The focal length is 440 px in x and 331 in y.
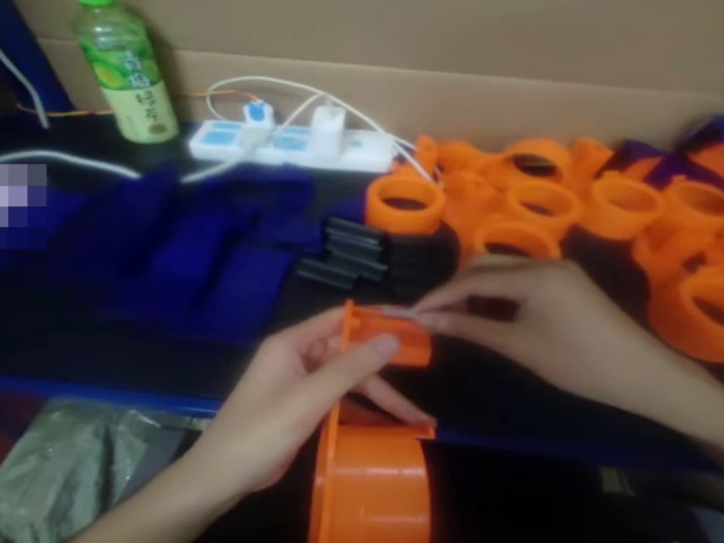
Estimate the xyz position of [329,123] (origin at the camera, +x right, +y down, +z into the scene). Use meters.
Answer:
(-0.034, -0.198, 0.415)

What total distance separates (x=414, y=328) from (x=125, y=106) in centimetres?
41.6

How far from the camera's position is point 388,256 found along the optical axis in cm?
39.2

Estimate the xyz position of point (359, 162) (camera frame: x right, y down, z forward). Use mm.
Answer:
(-3, -160, 466)

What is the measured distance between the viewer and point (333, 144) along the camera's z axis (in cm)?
43.2

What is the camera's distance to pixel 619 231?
1.452ft

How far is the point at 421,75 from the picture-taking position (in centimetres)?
47.8

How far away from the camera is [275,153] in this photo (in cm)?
45.6

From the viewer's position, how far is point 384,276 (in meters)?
0.39

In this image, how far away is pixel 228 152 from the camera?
45.0 centimetres

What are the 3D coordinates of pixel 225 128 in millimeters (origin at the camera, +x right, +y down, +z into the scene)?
(-155, -211, 464)

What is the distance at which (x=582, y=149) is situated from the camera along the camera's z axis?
1.474ft

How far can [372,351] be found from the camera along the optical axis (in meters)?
0.25
